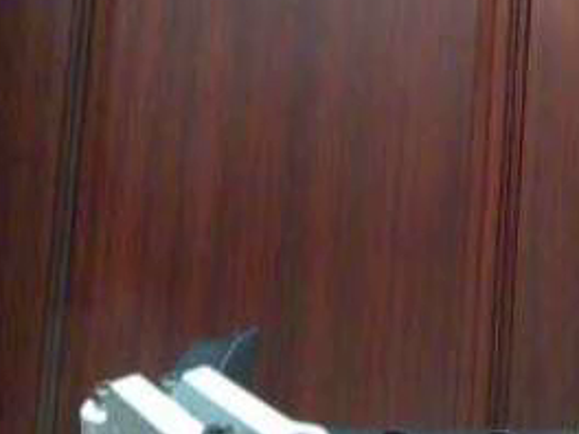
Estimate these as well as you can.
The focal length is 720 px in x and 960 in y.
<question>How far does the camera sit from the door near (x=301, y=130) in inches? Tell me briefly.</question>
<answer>26.5 inches.</answer>
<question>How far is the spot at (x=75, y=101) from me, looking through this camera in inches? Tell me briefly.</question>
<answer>It's 28.5 inches away.</answer>
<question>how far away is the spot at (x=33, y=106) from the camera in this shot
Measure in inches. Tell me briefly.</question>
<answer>Somewhere near 28.9 inches.</answer>
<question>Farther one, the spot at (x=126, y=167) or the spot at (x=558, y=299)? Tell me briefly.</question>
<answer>The spot at (x=126, y=167) is further.</answer>
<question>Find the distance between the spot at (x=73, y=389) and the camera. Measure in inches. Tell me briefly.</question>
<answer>Somewhere near 28.4 inches.</answer>
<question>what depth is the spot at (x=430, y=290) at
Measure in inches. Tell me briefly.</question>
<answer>25.3 inches or so.</answer>
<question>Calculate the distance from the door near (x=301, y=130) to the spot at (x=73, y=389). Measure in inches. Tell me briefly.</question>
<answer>Estimated: 11.1 inches.</answer>
